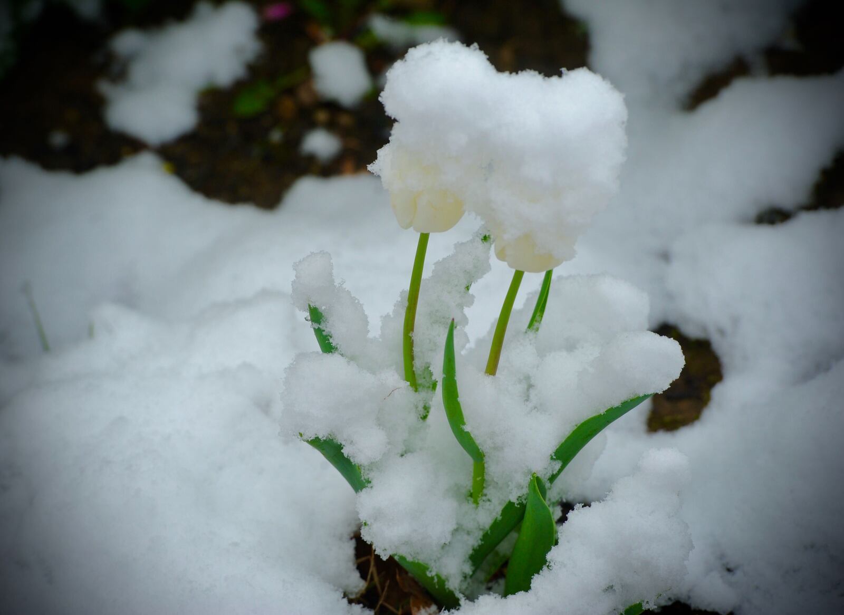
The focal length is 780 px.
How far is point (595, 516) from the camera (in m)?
0.508
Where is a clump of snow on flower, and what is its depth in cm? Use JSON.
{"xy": [502, 147], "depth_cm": 41.5}
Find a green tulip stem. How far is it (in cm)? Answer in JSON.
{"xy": [412, 310], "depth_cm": 51.2}
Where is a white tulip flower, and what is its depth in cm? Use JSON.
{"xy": [417, 192], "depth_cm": 43.9}
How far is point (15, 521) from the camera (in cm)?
63.0
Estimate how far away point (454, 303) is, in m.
0.555
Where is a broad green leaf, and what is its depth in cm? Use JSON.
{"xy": [458, 416], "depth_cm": 48.9}
